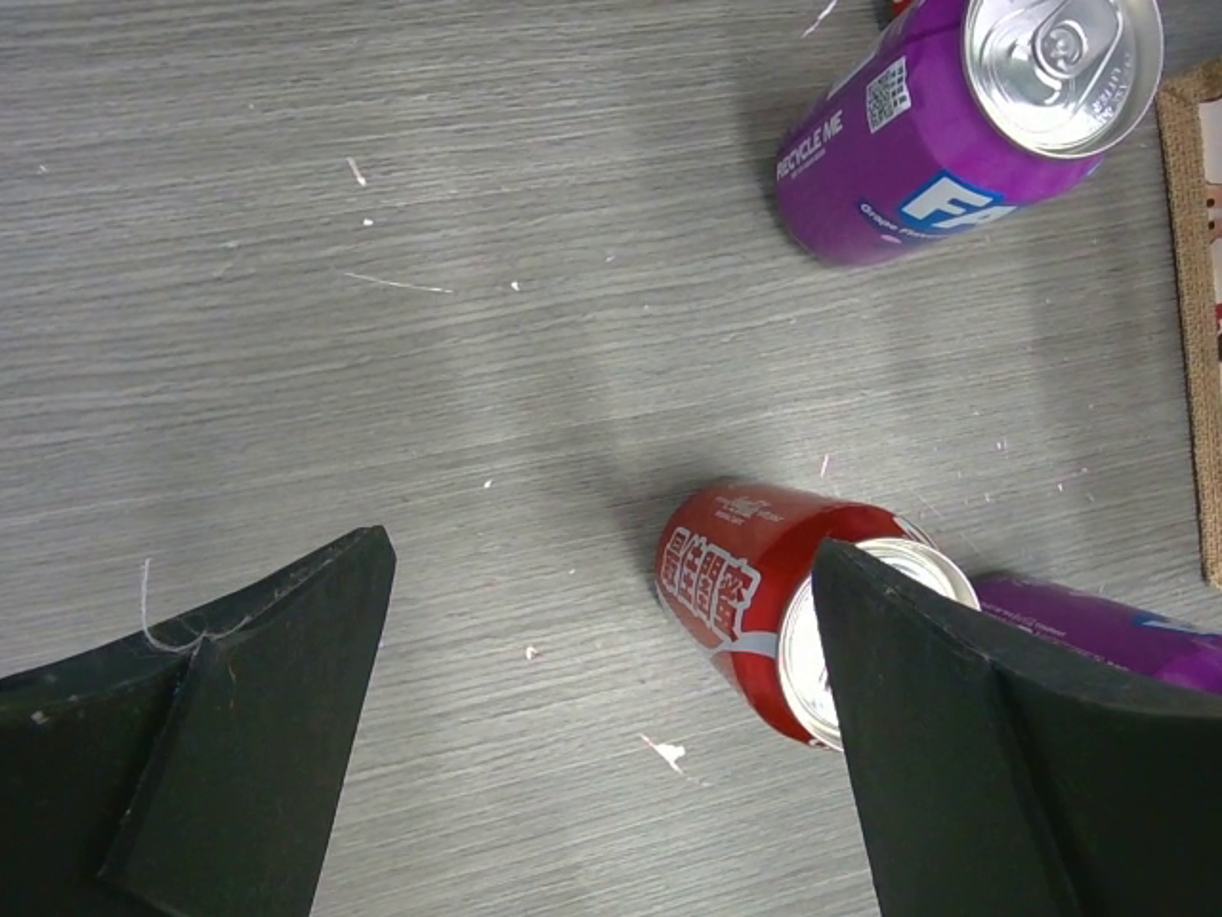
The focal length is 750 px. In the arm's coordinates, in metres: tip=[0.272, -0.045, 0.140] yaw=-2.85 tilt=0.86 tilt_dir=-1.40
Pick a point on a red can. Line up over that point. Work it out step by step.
Red can: pixel (736, 549)
Spot straight below the gripper: (549, 498)
Offset right in the picture ≈ 0.045 m
Offset up in the picture ≈ -0.008 m
Picture right, in the arm's axes = (cos(yaw), sin(yaw)) = (cos(-2.85), sin(-2.85)) = (-0.958, -0.287)
Picture up, in the arm's axes = (-sin(yaw), cos(yaw)) = (0.287, -0.958)
Move = offset right × picture right + offset up × picture up = 0.045 × (-0.958, -0.287) + (-0.008) × (0.287, -0.958) = (-0.045, -0.005) m
New position = tip + move = (0.272, -0.045) + (-0.045, -0.005) = (0.227, -0.050) m
Length of the move = √((-0.045)² + (-0.005)²) = 0.045 m
Already lined up (within 0.02 m)? 0.045 ≥ 0.02, so no
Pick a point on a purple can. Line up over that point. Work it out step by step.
Purple can: pixel (982, 106)
Spot straight below the gripper: (549, 498)
Offset right in the picture ≈ 0.092 m
Offset up in the picture ≈ 0.102 m
Picture right, in the arm's axes = (cos(yaw), sin(yaw)) = (cos(-2.85), sin(-2.85)) = (-0.958, -0.287)
Picture up, in the arm's axes = (-sin(yaw), cos(yaw)) = (0.287, -0.958)
Move = offset right × picture right + offset up × picture up = 0.092 × (-0.958, -0.287) + 0.102 × (0.287, -0.958) = (-0.059, -0.124) m
New position = tip + move = (0.272, -0.045) + (-0.059, -0.124) = (0.213, -0.169) m
Length of the move = √((-0.059)² + (-0.124)²) = 0.137 m
Already lined up (within 0.02 m)? 0.137 ≥ 0.02, so no
